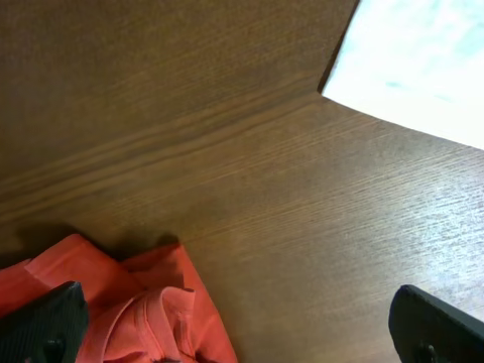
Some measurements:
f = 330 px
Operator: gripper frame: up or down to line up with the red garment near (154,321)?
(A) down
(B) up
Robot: A
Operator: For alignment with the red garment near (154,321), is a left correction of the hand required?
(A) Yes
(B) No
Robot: A
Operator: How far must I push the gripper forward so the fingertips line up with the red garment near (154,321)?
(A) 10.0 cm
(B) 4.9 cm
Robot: A
